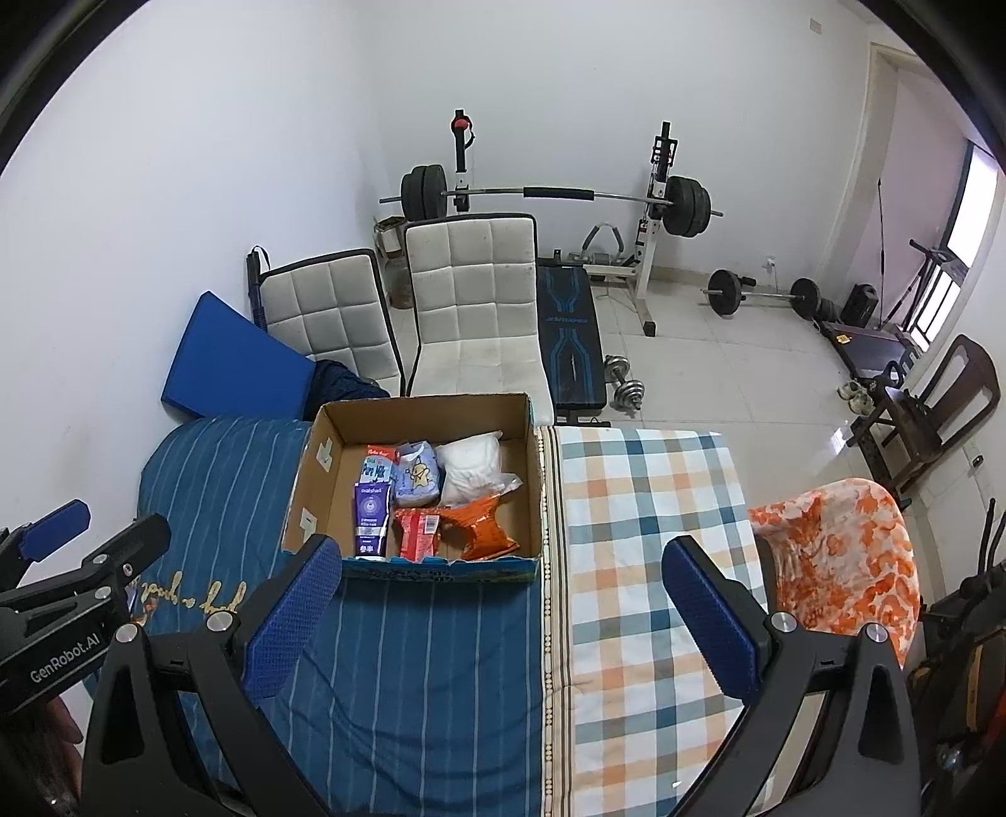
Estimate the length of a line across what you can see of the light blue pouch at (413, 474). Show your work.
Real size ~ 7.2 cm
Edges: (395, 474), (441, 474)
Apparent size = 441 - 395 = 46 px
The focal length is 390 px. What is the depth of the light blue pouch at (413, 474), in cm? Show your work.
Distance = focal length * real size / apparent size = 390 * 7.2 / 46 = 61.0 cm
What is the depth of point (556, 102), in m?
1.40
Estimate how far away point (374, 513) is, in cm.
53.3
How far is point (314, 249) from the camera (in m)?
1.24
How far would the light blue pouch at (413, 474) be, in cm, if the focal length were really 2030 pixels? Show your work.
Distance = focal length * real size / apparent size = 2030 * 7.2 / 46 = 317.7 cm
